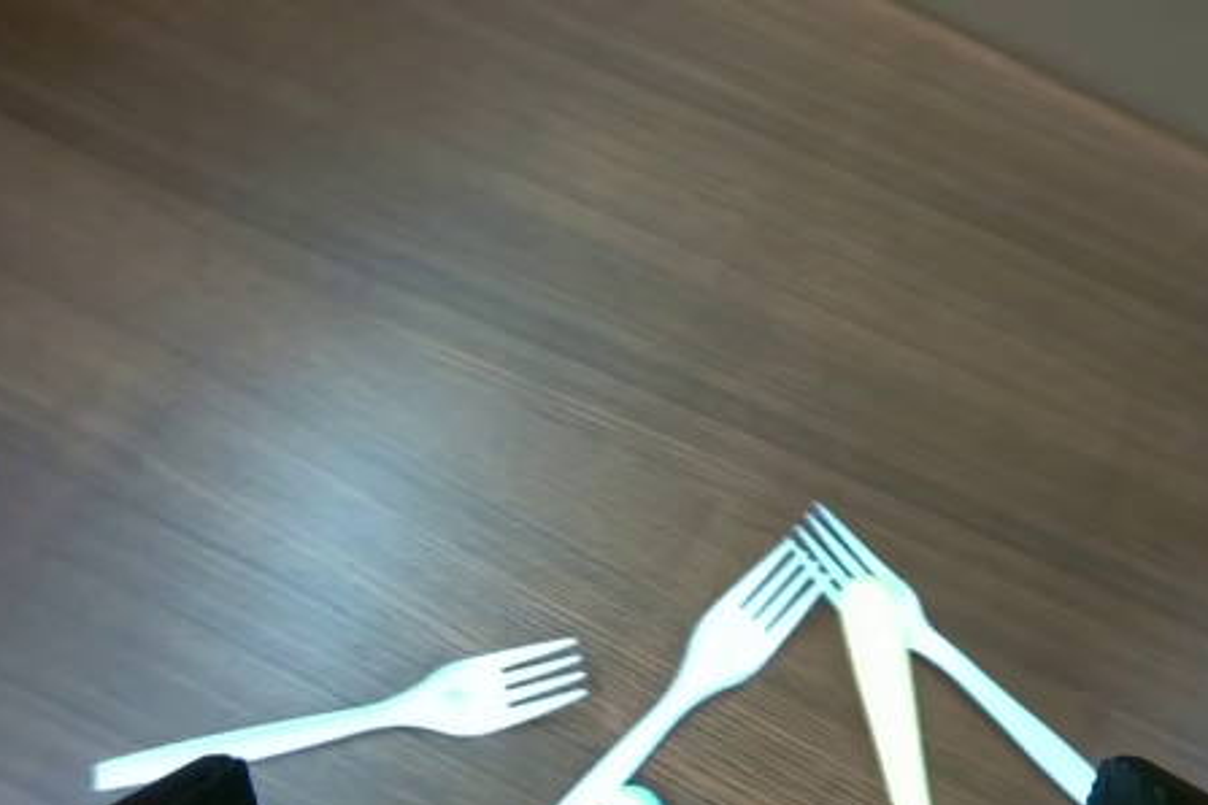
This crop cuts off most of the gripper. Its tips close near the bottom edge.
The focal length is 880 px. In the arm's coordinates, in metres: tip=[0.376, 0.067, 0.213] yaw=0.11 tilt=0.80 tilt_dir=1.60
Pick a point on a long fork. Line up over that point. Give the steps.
Long fork: pixel (741, 633)
Spot straight below the gripper: (619, 800)
Gap right in the picture ≈ 0.044 m
Gap up in the picture ≈ 0.060 m
Picture right, in the arm's axes = (cos(yaw), sin(yaw)) = (cos(0.11), sin(0.11)) = (0.994, 0.110)
Picture up, in the arm's axes = (-sin(yaw), cos(yaw)) = (-0.110, 0.994)
Move = gap right · picture right + gap up · picture up = 0.044 · (0.994, 0.110) + 0.060 · (-0.110, 0.994) = (0.037, 0.064) m
Goal = tip + move = (0.376, 0.067) + (0.037, 0.064) = (0.413, 0.131) m
Distance to move = √(0.037² + 0.064²) = 0.074 m
Lined up before the move (within 0.02 m)? 0.074 ≥ 0.02, so no
